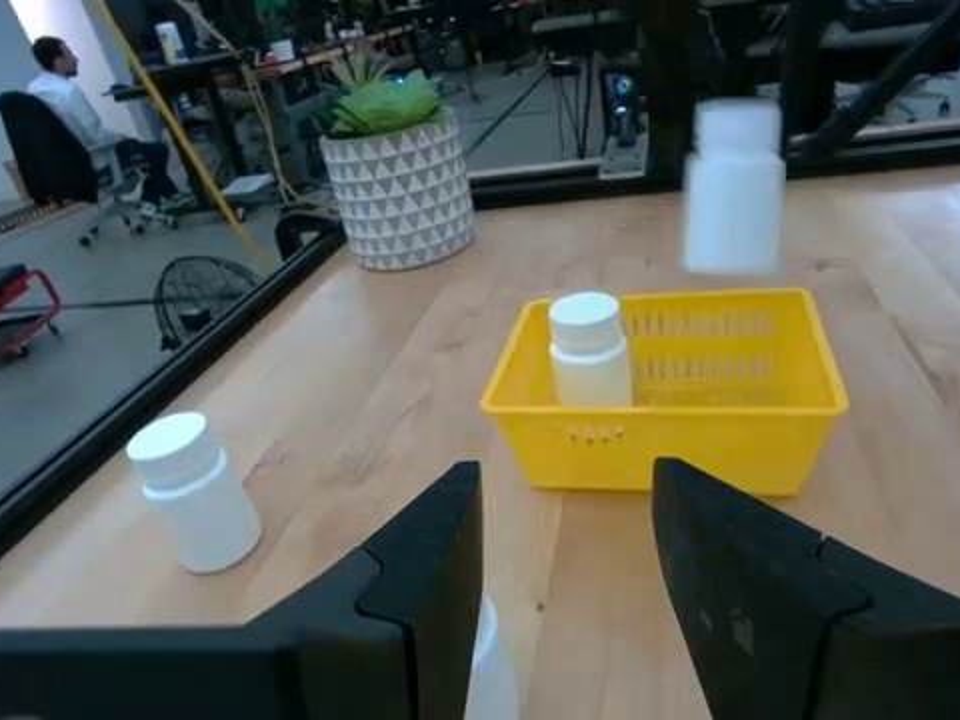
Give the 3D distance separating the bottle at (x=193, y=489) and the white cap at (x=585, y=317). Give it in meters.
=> 0.20 m
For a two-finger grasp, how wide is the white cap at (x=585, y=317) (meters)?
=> 0.03 m
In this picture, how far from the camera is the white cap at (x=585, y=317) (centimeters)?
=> 31 cm
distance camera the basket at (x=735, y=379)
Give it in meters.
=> 0.36 m
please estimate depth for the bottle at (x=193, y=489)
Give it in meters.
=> 0.29 m
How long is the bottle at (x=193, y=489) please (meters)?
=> 0.08 m
